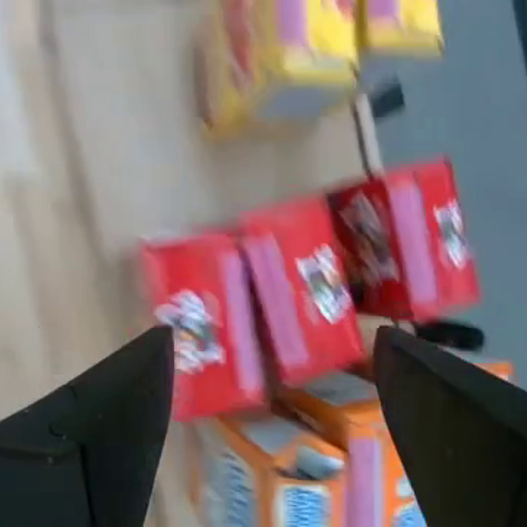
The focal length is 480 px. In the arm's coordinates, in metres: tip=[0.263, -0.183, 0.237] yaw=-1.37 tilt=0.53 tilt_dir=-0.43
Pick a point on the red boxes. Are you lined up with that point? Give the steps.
Red boxes: at (315, 286)
Spot straight below the gripper: (185, 324)
Gap right in the picture ≈ 0.042 m
Gap up in the picture ≈ 0.015 m
Picture right, in the arm's axes = (cos(yaw), sin(yaw)) = (cos(-1.37), sin(-1.37)) = (0.199, -0.980)
Picture up, in the arm's axes = (-sin(yaw), cos(yaw)) = (0.980, 0.199)
Move = gap right × picture right + gap up × picture up = 0.042 × (0.199, -0.980) + 0.015 × (0.980, 0.199) = (0.023, -0.038) m
New position = tip + move = (0.263, -0.183) + (0.023, -0.038) = (0.286, -0.221) m
Length of the move = √(0.023² + (-0.038)²) = 0.044 m
Lined up (within 0.02 m)? 0.044 ≥ 0.02, so no
